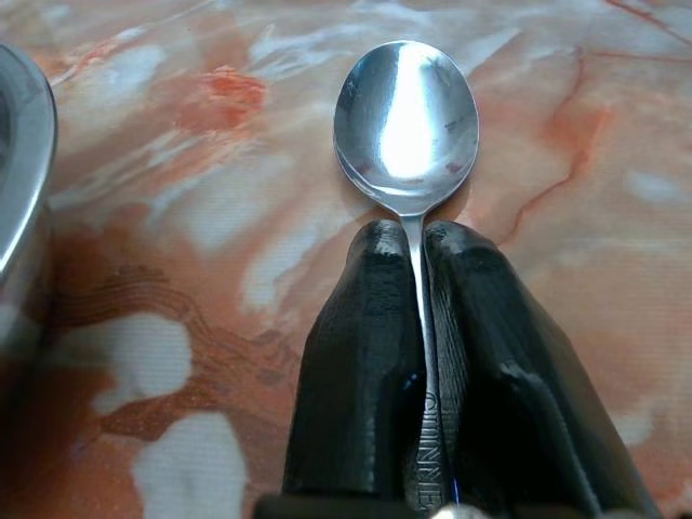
Query: In this image, which is closer: the spot at (x=611, y=316) or the shiny steel spoon at (x=407, y=112)?
Result: the spot at (x=611, y=316)
Query: From the camera's viewpoint, is the spot at (x=572, y=78) closer in than the spot at (x=566, y=253)? True or false?
Result: false
Query: Is the spot at (x=287, y=350) in front of the spot at (x=140, y=189), as seen from the camera? True or false?
Result: true
Query: How far apart, point to point, are the spot at (x=566, y=253) and the shiny steel spoon at (x=407, y=112)? In cm, please.
Result: 6.0 cm
